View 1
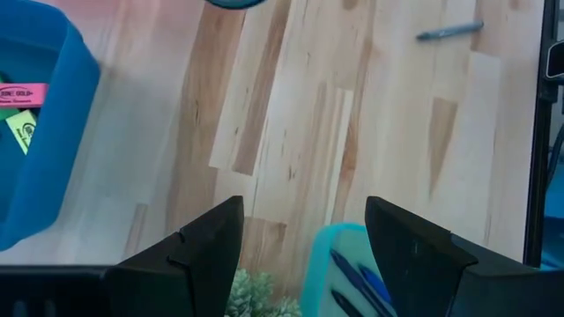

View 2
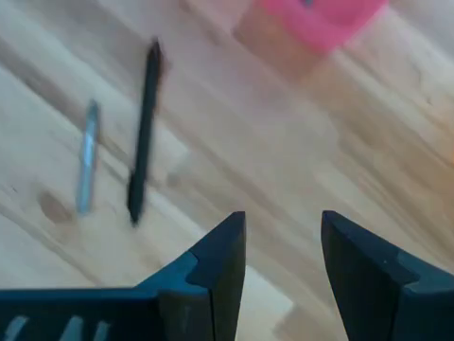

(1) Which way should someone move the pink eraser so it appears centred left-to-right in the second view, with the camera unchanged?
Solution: left
